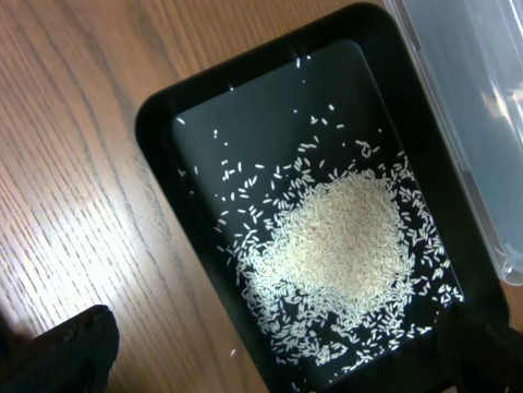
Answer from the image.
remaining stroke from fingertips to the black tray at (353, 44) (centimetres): 21.8
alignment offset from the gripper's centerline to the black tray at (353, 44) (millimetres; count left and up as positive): [-59, 59]
